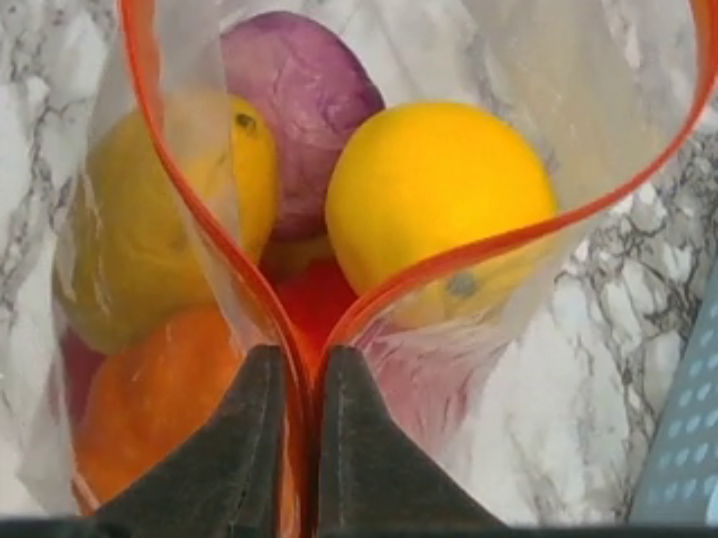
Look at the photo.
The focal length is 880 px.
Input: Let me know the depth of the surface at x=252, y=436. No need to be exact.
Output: 0.10 m
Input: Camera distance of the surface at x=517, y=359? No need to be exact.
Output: 0.40 m
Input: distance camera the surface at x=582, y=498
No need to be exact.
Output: 0.39 m
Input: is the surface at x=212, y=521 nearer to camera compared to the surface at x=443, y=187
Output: yes
